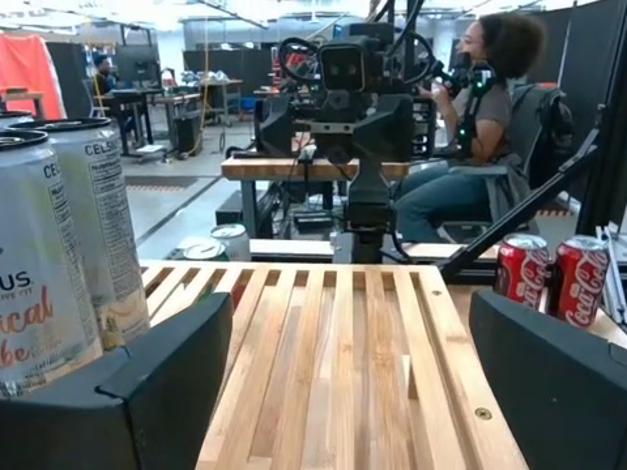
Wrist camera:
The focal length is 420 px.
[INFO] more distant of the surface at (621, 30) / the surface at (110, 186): surface at (621, 30)
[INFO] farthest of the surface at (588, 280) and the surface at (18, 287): surface at (588, 280)
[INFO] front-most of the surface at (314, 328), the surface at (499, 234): surface at (314, 328)
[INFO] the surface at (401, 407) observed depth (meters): 0.245
